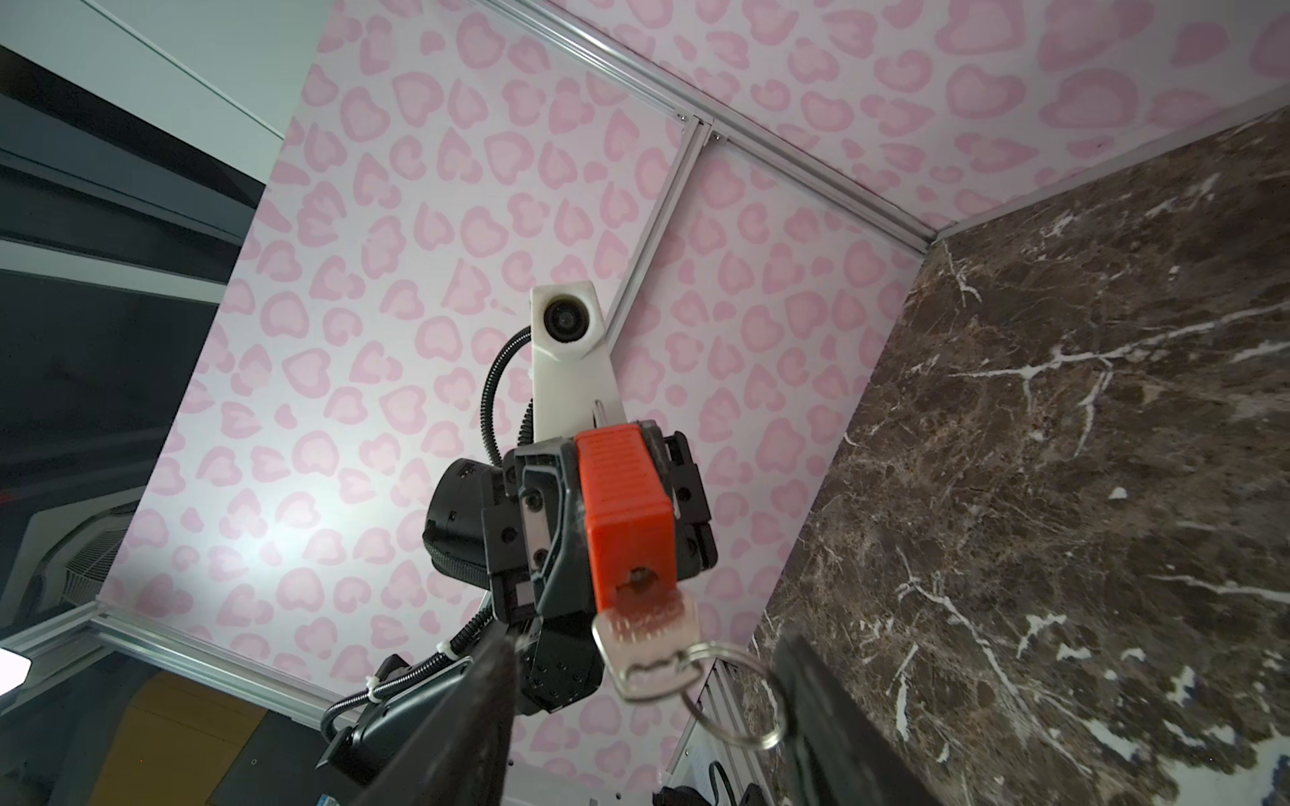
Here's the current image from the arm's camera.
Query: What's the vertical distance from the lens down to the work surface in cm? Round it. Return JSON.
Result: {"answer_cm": 37}
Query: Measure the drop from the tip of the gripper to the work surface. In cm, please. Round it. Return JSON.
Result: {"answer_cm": 34}
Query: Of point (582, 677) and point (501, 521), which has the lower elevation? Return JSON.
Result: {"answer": "point (582, 677)"}
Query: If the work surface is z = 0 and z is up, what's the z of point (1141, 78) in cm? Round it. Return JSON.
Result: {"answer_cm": 5}
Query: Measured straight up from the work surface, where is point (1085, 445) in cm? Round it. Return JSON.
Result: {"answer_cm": 0}
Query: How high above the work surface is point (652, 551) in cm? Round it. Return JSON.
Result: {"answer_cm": 34}
